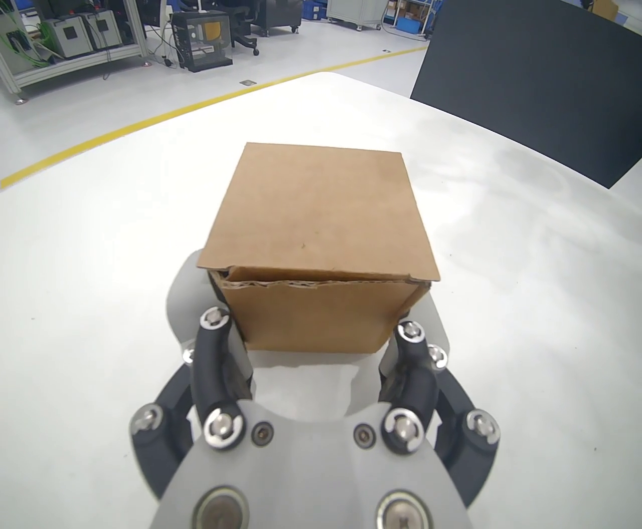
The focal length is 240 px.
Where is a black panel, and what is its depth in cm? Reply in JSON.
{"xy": [526, 75], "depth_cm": 64.0}
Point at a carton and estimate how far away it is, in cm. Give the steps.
Position in the image: (317, 220)
Endpoints: (206, 243), (433, 255)
Span in pixels = sqrt((433 - 206)**2 + (255 - 243)**2) = 227 px
Physical span ~ 8.4 cm
Depth = focal length * physical span / span in pixels = 240 * 8.4 / 227 = 8.9 cm
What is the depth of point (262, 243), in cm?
8.8
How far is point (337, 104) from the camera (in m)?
0.37
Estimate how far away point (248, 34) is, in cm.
293.0
